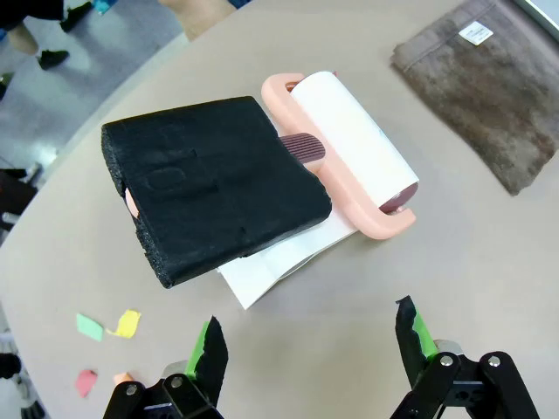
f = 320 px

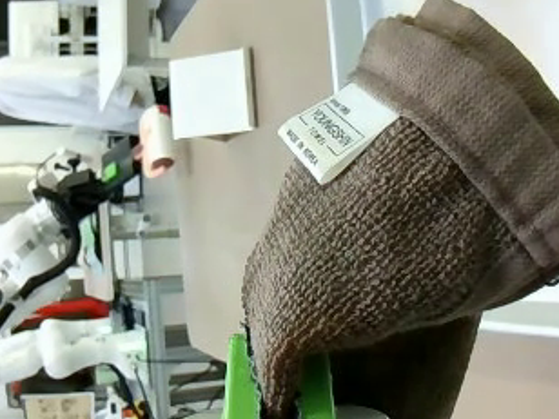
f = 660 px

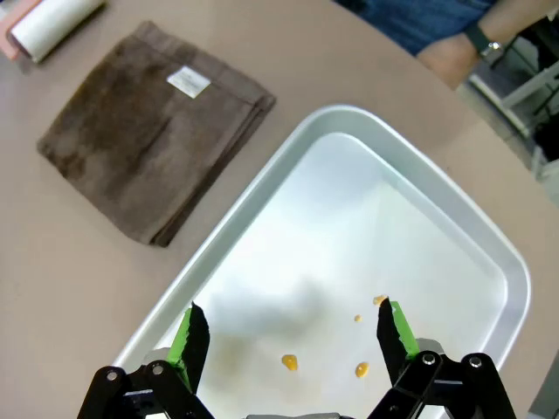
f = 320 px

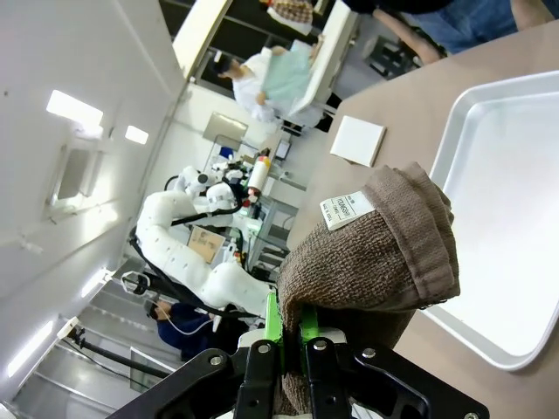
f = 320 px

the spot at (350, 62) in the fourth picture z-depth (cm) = 336.3
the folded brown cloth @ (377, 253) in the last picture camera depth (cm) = 11.7
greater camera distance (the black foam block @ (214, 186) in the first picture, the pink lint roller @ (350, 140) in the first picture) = pink lint roller
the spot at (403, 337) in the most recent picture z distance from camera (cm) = 44.5
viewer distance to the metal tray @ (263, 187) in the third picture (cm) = 23.6
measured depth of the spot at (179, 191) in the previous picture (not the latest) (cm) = 24.1
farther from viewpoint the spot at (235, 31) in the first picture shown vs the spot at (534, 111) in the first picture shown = spot at (235, 31) in the first picture shown
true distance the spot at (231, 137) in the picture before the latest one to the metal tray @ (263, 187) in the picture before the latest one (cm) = 5.1
